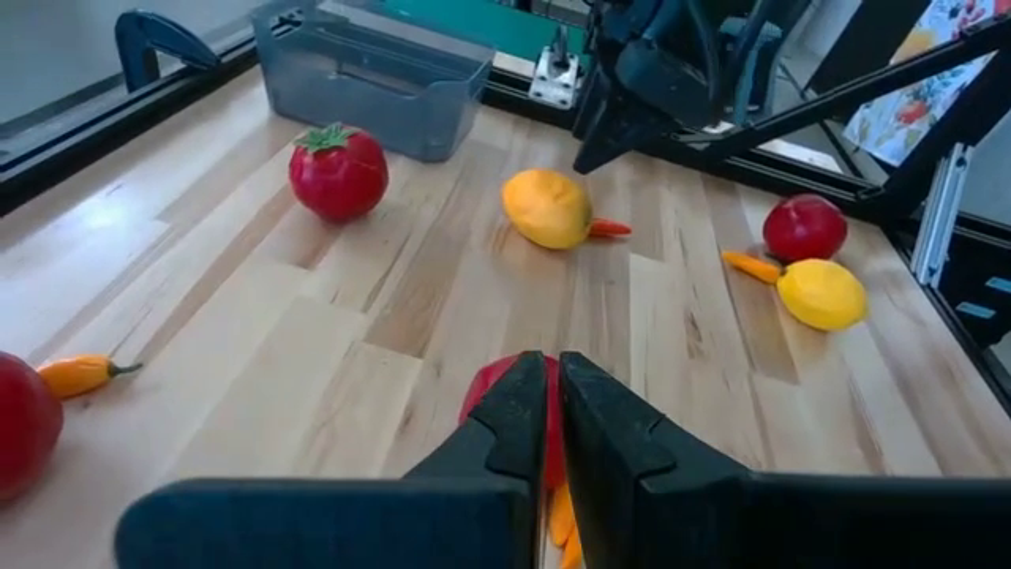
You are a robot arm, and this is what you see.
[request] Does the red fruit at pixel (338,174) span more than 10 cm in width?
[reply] No.
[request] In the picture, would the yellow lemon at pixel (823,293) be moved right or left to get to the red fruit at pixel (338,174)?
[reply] Left.
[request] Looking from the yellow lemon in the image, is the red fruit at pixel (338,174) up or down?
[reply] Up.
